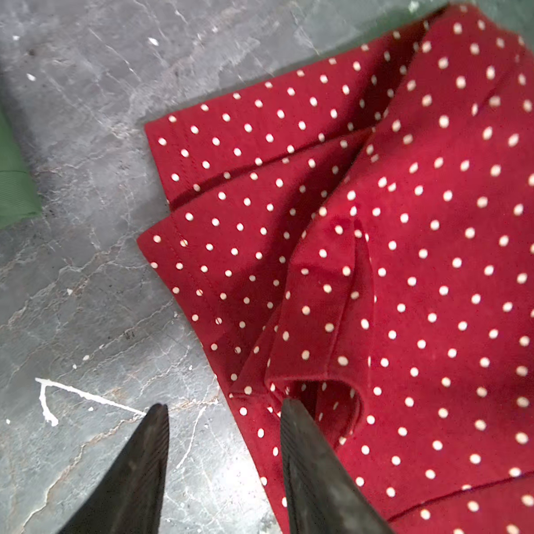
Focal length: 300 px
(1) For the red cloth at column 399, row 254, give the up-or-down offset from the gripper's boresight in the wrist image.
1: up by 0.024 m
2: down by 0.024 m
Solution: 1
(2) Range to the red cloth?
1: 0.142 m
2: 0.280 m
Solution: 1
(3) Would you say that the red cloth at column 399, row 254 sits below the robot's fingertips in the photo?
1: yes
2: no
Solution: 2
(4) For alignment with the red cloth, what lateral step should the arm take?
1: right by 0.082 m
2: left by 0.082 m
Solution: 1
